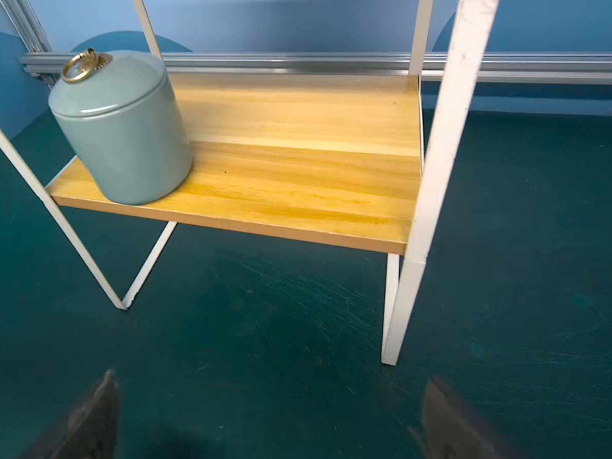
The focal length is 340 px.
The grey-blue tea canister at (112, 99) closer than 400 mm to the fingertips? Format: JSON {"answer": true}
